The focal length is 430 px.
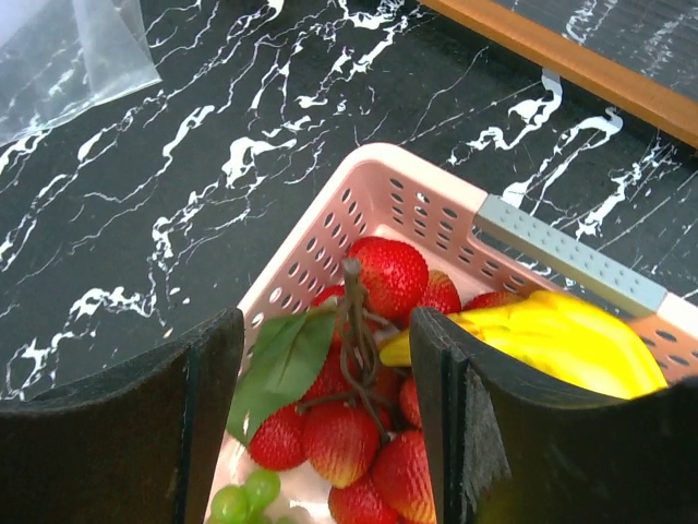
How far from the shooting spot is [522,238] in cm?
17.9

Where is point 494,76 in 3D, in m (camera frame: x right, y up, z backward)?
(0.099, 0.129, -0.291)

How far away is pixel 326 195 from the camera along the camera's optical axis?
0.648 ft

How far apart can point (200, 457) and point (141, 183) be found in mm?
265

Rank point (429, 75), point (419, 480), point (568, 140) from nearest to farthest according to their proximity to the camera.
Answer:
point (419, 480)
point (568, 140)
point (429, 75)

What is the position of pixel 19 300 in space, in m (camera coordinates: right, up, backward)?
(-0.241, -0.025, -0.310)

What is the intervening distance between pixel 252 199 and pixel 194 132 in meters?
0.075

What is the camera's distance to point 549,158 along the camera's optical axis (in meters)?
0.272

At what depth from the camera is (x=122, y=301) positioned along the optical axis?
29.5 centimetres

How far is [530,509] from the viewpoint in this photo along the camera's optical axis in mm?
68

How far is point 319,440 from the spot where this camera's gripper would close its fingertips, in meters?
0.074

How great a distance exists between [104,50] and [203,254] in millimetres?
210

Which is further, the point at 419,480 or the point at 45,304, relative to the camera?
the point at 45,304

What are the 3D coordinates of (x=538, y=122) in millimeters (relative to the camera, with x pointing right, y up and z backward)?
(123, 94, -278)

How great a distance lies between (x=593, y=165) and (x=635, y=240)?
2.07 inches

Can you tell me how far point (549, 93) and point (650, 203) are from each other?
3.73 inches

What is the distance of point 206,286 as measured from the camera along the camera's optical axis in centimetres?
28.8

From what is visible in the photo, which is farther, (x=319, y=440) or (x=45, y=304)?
(x=45, y=304)

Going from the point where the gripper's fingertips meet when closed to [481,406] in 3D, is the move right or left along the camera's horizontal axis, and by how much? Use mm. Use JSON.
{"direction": "right", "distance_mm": 33}

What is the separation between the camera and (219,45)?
1.102 ft

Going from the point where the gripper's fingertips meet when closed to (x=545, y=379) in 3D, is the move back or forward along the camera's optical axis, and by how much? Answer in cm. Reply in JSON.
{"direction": "back", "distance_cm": 6.7}

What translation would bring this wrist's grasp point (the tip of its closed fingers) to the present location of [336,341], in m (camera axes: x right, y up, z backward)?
(0.001, -0.021, -0.070)

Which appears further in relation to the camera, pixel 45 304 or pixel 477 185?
pixel 45 304

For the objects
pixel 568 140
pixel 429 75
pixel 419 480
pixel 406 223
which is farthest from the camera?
pixel 429 75

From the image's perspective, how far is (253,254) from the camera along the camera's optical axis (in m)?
0.288

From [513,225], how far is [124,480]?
6.40 inches

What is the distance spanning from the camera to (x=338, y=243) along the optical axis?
23.5 cm
